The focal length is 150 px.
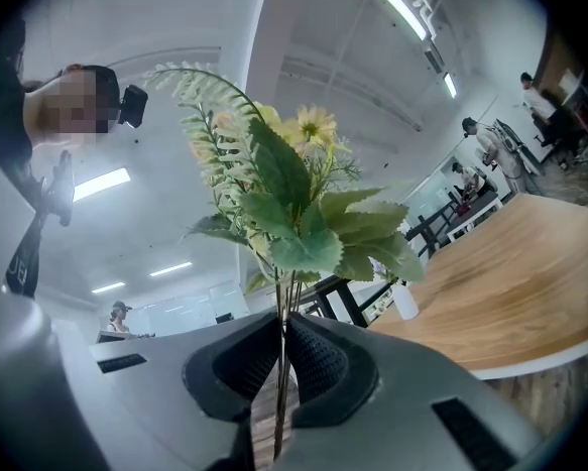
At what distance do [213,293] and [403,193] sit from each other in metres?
7.924

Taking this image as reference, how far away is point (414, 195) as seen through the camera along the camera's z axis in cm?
498.8

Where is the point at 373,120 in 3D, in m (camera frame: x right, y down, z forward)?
(1.888, -2.664, 2.867)

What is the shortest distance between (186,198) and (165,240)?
1.659 m

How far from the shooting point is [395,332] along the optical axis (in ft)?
1.278

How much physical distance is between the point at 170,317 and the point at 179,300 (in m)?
0.644

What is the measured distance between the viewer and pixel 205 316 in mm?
4086

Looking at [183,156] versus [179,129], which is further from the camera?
[183,156]

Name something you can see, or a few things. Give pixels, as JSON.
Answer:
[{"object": "thin stems", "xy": [282, 383]}]

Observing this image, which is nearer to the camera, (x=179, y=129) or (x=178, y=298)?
(x=179, y=129)

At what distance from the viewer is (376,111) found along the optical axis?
264.0 centimetres

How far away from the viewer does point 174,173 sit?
2225 millimetres

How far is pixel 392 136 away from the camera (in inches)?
138.55

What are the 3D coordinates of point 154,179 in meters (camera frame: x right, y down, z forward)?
(-2.526, -1.057, 2.062)

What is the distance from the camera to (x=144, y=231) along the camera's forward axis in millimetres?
2777

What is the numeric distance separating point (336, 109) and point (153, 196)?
3.955 m

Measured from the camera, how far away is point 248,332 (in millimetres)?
76

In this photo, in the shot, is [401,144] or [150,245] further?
[401,144]
